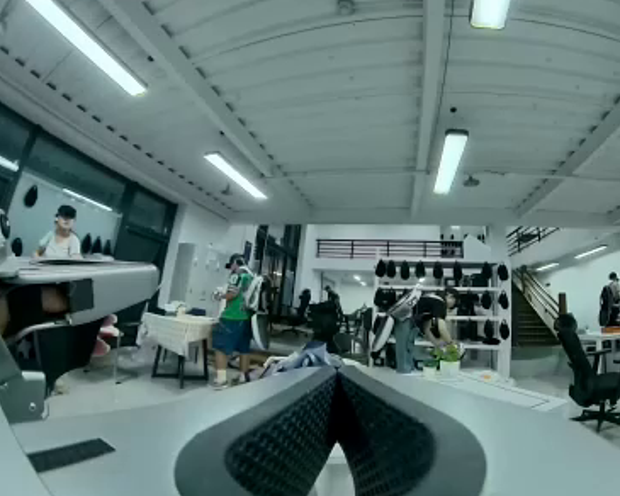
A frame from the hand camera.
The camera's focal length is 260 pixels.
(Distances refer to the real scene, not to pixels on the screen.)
From the spot at (296, 141) to the spot at (362, 236) it is 3.05 m.
Taking the spot at (296, 141) as the reference, the spot at (362, 236) is farther away by 2.57 m.
The spot at (197, 221) appears at a camera distance of 4.55 m.
The distance between the lens and the spot at (568, 211) is 3.14 m.
